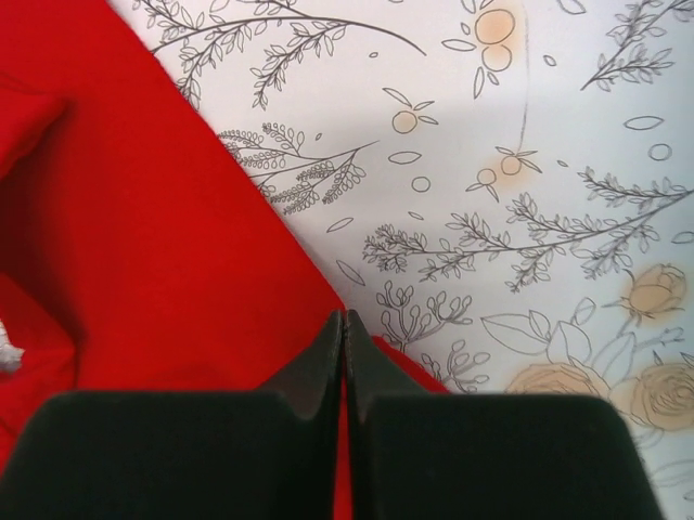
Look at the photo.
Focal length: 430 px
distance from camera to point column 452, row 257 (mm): 156
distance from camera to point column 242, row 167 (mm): 162
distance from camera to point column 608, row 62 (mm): 139
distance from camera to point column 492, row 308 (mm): 157
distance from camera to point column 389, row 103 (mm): 151
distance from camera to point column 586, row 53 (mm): 139
